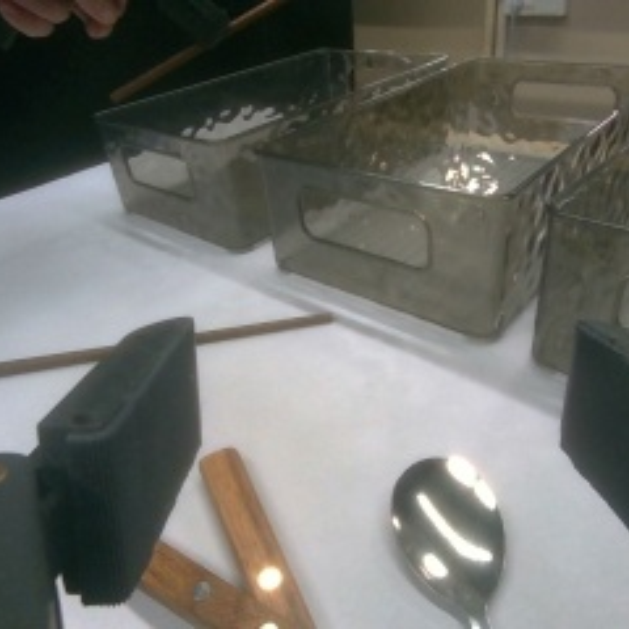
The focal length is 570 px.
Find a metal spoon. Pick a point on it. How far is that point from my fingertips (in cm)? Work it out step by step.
Where the fingertips would meet: at (374, 348), depth ~ 11.2 cm
Metal spoon: at (449, 533), depth ~ 18.7 cm
Forward = object depth - fingertip depth = 18.7 - 11.2 = 7.5 cm
Right of the fingertips ~ 3.1 cm
Down from the fingertips ~ 6.5 cm
Straight-line distance = sqrt(forward**2 + right**2 + down**2) = sqrt(7.5**2 + 3.1**2 + 6.5**2) = 10.4 cm
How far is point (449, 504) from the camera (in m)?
0.193
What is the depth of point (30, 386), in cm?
28.5
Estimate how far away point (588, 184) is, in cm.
24.5
